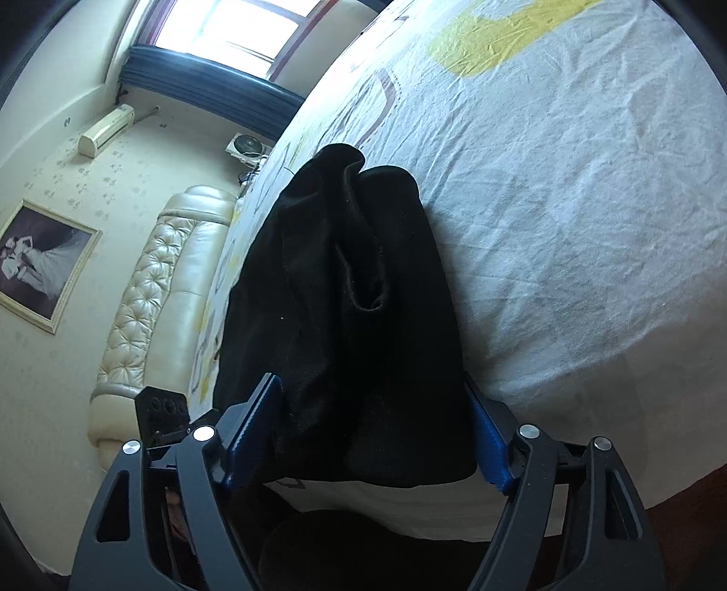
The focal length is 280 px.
The surface at 191,298 or the surface at 395,64: which one is farther away from the camera?
surface at 191,298
The surface at 545,182 or the surface at 371,179: which one is farther away from the camera?
surface at 371,179
The surface at 430,428 or the surface at 581,416: which one is farther away from the camera?
surface at 430,428
Measure how far the surface at 395,64 and the surface at 430,428 are from each other. Use centimetres. Number only.
45.2
Estimate the distance that separates the surface at 581,416 and the surface at 486,444. Use centimetres. Number only.
3.7
Depth of the surface at 486,444 from the viewer (centimetres)? Number only.
8.0
How far off is the surface at 545,182 from the surface at 371,179 (centimetres)? Number only.
10.3
